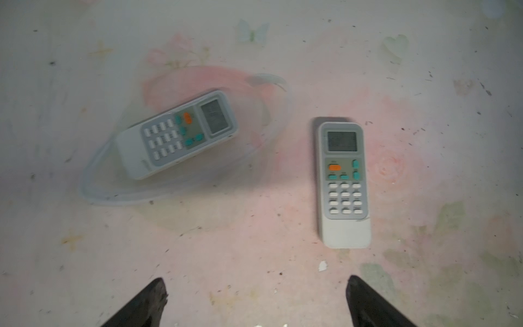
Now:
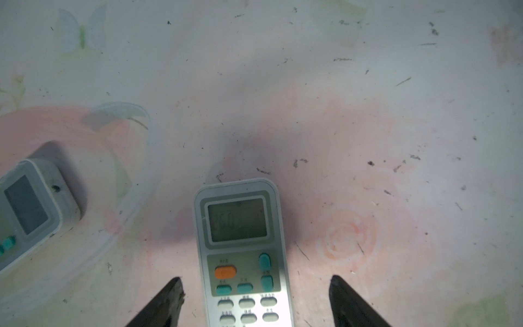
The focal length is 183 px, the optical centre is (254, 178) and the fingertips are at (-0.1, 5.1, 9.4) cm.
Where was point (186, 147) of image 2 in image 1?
[308, 105]
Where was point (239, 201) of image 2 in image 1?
[344, 132]
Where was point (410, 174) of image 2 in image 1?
[420, 137]
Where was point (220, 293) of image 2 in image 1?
[330, 178]
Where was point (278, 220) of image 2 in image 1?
[363, 144]
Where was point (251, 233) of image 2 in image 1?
[348, 149]
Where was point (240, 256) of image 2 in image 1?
[342, 160]
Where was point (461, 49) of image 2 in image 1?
[442, 85]
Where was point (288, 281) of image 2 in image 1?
[365, 178]
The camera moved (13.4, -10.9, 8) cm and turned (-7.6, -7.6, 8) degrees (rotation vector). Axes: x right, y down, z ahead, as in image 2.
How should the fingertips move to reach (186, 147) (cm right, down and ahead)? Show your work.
Match in image 1: (308, 105)
Lens distortion: small
Without the rotation = (308, 105) rotated by (7.6, 7.6, -8) degrees = (326, 61)
Shift in x = 326 - 186 = 140 px
Pixels from centre = 326 - 254 = 72 px
Depth = (focal length * move right - pixels from centre * move ahead) / shift = (183 * 13.4 - 72 * 8) / 140 = (2452.2 - 576) / 140 = 1876.2 / 140 = 13.4 cm
Right of the camera ~ -5.0 cm
Down from the camera ~ -2.1 cm
Offset = (right, down, depth) - fingertips = (-5.0, -2.1, 13.4) - (-0.1, 5.1, 9.4) = (-4.9, -7.2, 4.0) cm
Between the fingers? no
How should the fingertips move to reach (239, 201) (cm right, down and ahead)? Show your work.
Match in image 1: (344, 132)
Lens distortion: small
Without the rotation = (344, 132) rotated by (7.6, 7.6, -8) degrees = (372, 84)
Shift in x = 372 - 239 = 133 px
Pixels from centre = 372 - 254 = 118 px
Depth = (focal length * move right - pixels from centre * move ahead) / shift = (183 * 13.4 - 118 * 8) / 133 = (2452.2 - 944) / 133 = 1508.2 / 133 = 11.3 cm
Right of the camera = (x - centre x) * depth / focal length = (239 - 254) * 11.3 / 183 = -0.9 cm
Down from the camera = (y - centre y) * depth / focal length = (201 - 178) * 11.3 / 183 = 1.4 cm
Offset = (right, down, depth) - fingertips = (-0.9, 1.4, 11.3) - (-0.1, 5.1, 9.4) = (-0.8, -3.7, 1.9) cm
Between the fingers? no
